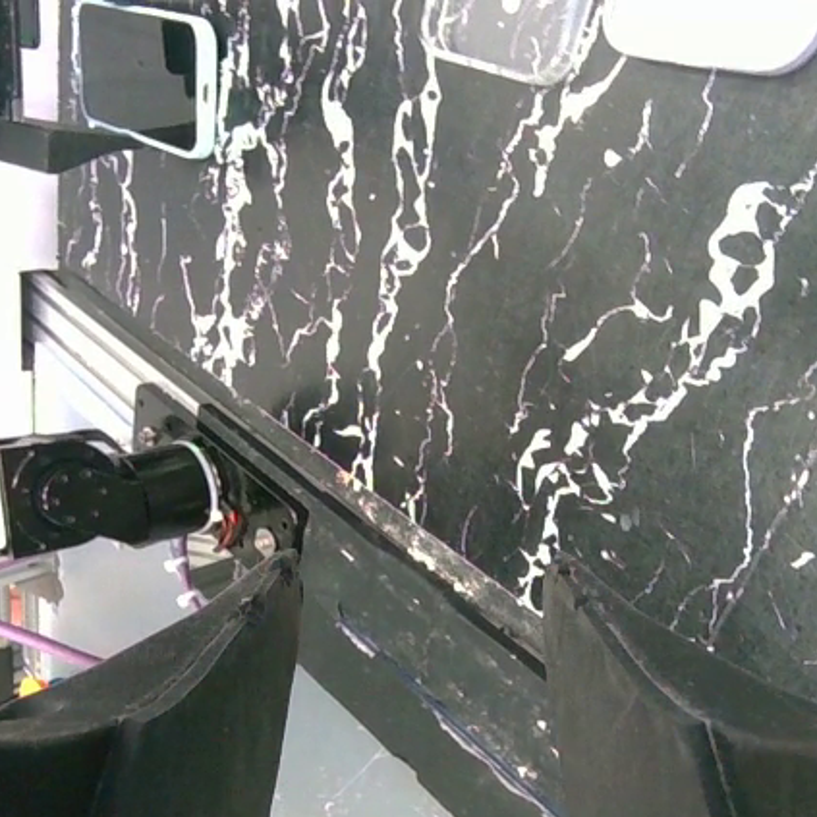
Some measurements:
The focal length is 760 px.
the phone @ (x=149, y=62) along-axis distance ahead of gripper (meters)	0.404
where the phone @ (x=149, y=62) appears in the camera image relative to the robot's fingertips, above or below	above
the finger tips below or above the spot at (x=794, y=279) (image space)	below
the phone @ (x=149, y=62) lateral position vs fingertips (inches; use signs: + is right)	-6.6
